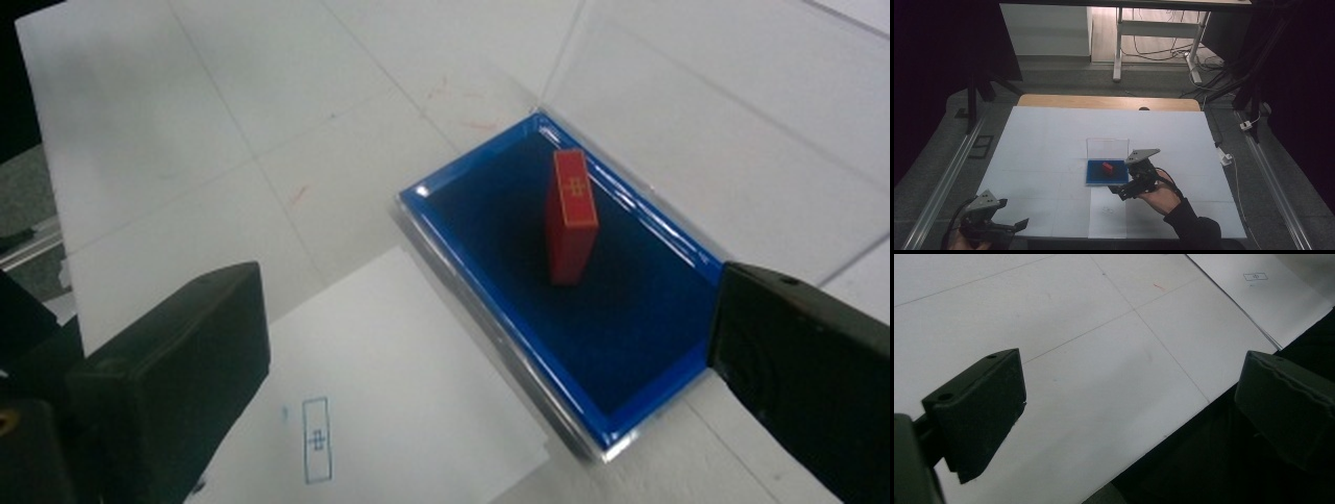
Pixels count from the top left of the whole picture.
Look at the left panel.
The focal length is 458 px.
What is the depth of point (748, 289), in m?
0.081
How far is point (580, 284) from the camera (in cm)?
17.8
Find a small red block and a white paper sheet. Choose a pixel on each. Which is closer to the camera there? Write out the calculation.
Small red block: pixel (571, 214), depth ≈ 14.5 cm
White paper sheet: pixel (378, 400), depth ≈ 17.9 cm
Depths: 14.5 < 17.9
Answer: small red block
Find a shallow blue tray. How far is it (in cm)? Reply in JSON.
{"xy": [504, 316], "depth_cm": 17.5}
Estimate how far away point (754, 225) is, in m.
0.201
